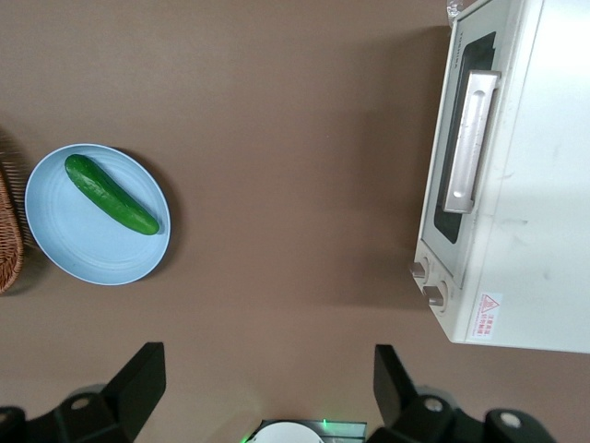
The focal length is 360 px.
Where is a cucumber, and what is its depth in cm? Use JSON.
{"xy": [111, 194], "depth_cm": 51.4}
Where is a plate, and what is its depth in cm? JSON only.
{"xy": [64, 249], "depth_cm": 56.8}
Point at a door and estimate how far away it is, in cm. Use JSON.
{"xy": [454, 166], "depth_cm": 34.3}
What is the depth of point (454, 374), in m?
0.63
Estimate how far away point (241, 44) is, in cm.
49.0
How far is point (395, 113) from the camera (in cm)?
51.0
